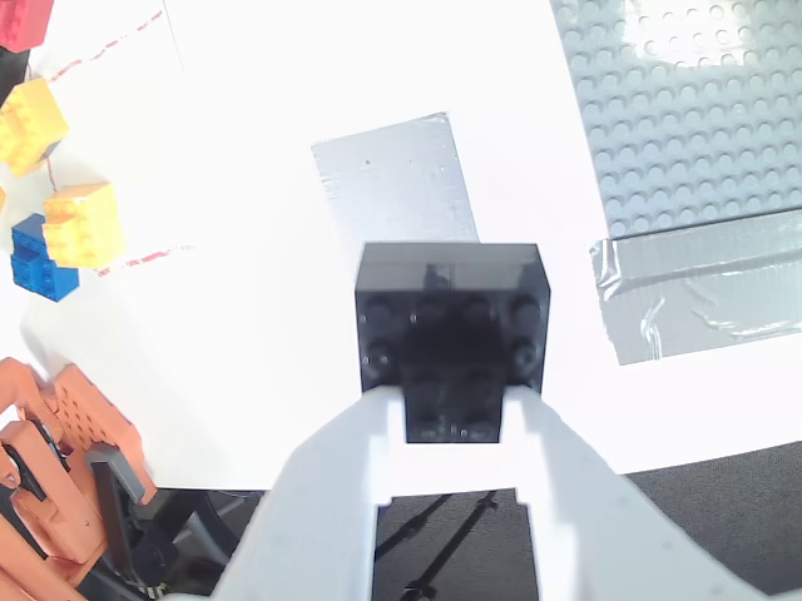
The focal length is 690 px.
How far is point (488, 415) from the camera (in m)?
0.12
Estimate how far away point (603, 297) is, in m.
0.24
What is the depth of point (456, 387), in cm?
11.3
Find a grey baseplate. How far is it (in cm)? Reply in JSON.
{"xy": [689, 113], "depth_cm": 20.0}
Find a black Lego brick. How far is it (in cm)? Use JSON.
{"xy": [451, 328], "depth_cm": 11.4}
